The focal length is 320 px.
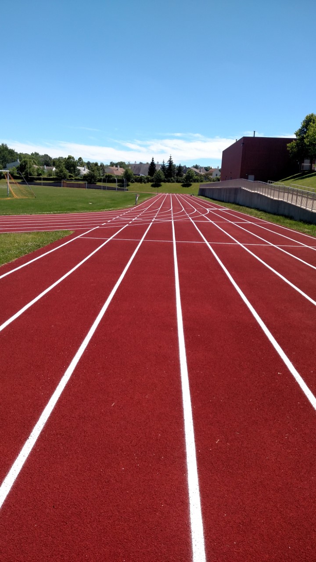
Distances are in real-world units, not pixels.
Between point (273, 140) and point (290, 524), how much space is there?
60.4m

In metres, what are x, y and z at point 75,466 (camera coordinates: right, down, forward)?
(-0.80, 1.78, 3.11)

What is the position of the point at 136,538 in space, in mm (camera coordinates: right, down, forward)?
(-165, 1996, 2508)

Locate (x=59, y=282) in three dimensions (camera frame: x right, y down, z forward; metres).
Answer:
(-2.52, 0.04, 8.26)

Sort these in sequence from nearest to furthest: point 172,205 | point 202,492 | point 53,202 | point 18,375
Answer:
1. point 202,492
2. point 18,375
3. point 53,202
4. point 172,205

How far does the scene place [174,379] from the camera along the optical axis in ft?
14.8

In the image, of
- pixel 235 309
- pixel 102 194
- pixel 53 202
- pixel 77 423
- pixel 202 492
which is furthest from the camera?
pixel 102 194

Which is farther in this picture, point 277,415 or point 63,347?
point 63,347

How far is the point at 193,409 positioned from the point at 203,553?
1593mm

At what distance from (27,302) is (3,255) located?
4436mm

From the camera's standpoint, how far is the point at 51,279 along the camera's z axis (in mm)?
8469

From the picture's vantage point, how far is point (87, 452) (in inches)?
129

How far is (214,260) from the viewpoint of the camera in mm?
11125

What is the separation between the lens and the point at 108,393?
416cm

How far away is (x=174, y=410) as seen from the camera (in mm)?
3914

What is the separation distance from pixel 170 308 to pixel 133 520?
4512 mm

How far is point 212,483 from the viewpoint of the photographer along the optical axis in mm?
2998

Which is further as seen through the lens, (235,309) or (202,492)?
(235,309)

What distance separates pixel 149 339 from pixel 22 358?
201cm

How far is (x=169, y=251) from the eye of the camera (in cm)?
1221

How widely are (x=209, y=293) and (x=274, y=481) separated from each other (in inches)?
201

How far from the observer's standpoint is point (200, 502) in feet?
9.26

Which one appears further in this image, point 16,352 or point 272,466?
point 16,352
